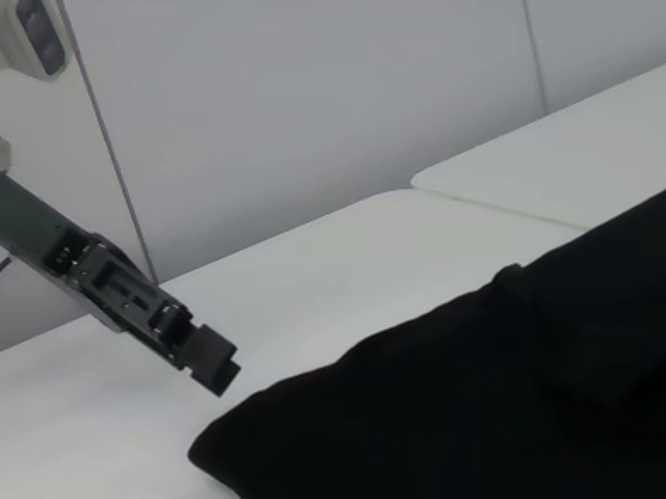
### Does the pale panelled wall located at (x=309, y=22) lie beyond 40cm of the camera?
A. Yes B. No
A

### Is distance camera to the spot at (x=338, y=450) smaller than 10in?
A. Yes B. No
B

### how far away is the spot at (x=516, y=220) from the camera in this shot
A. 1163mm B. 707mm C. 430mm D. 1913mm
B

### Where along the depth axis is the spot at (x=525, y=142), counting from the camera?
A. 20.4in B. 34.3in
B

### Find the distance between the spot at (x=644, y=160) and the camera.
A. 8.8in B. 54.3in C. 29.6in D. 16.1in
C

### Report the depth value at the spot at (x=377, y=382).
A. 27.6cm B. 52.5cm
B

